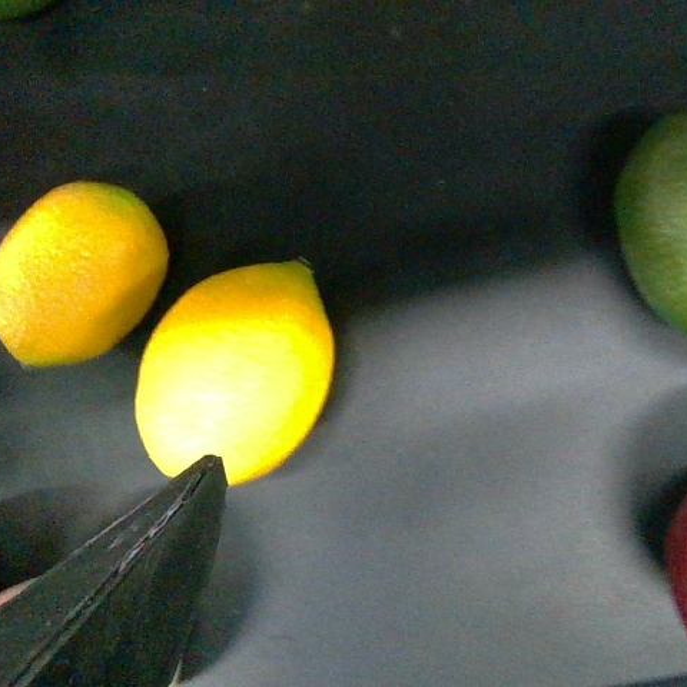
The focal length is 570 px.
Check whether the yellow-orange fruit measures more than 30 mm from side to side. Answer yes or no.
yes
Can you estimate how far the lemon at (x=235, y=372) is from the yellow-orange fruit at (x=78, y=274)? [millimetres] Leave out the unit.
74
